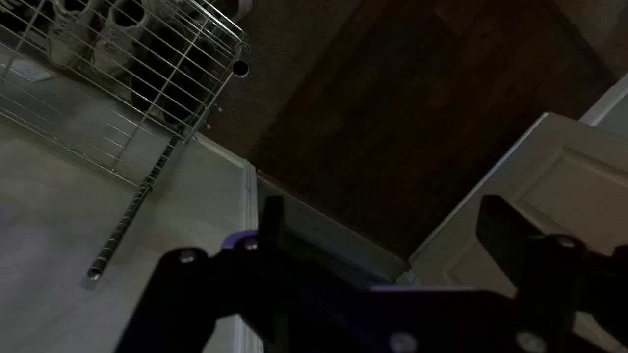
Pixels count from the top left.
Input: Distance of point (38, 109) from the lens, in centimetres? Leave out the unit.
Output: 84.9
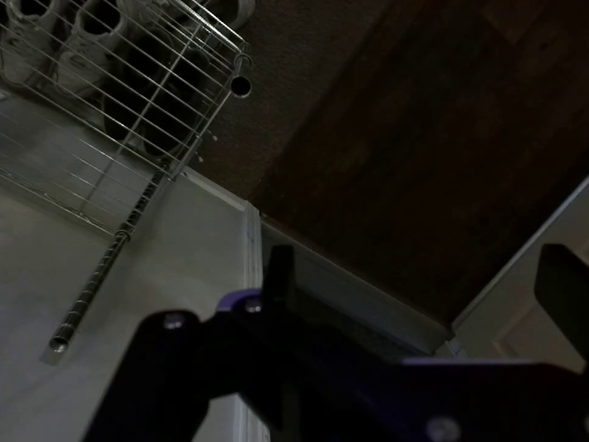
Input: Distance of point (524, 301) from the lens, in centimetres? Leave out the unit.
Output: 145.8
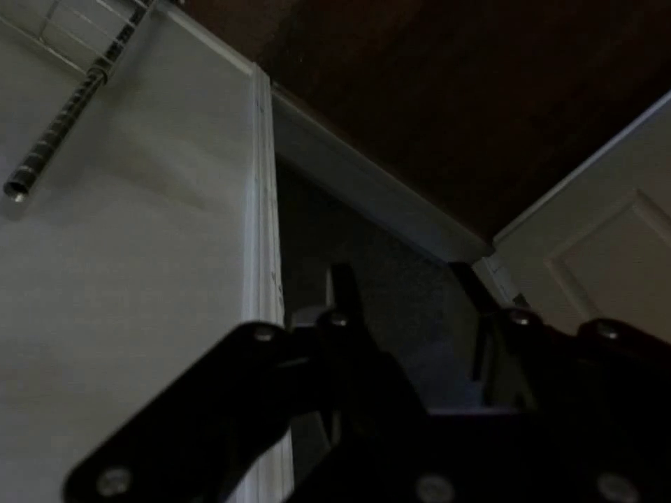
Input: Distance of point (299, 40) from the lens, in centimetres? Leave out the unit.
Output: 122.9
